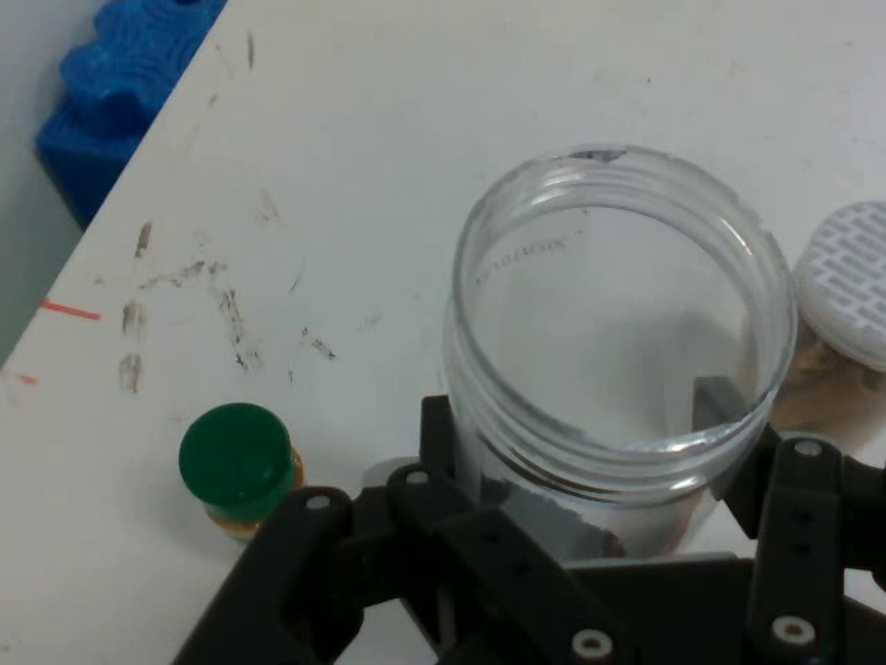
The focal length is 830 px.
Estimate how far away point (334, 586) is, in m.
0.13
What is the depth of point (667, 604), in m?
0.11
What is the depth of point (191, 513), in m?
0.37
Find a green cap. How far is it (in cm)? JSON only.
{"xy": [236, 453], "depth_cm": 27.2}
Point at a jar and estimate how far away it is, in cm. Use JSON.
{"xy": [568, 432], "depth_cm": 15.2}
